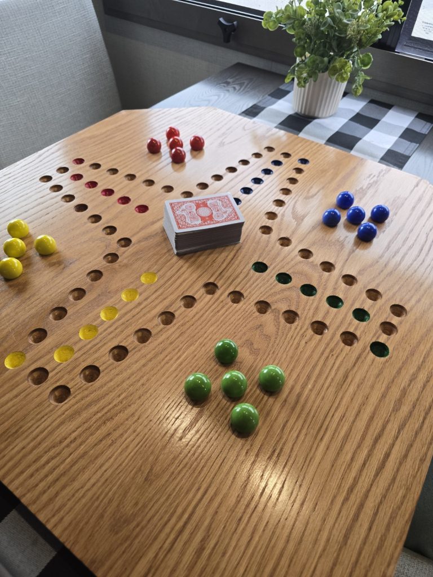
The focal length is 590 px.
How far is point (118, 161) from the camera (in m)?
0.858
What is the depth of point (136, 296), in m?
0.666
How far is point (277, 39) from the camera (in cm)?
125.8
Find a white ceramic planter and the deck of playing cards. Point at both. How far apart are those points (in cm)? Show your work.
White ceramic planter: pixel (318, 97), depth ≈ 104.4 cm
Deck of playing cards: pixel (202, 222), depth ≈ 70.9 cm
Gap in the image plane ≈ 32.9 cm
Depth gap = 104.4 - 70.9 = 33.5 cm
Distance = √(gap in the image plane² + depth gap²) = √(32.9² + 33.5²) = 47.0 cm
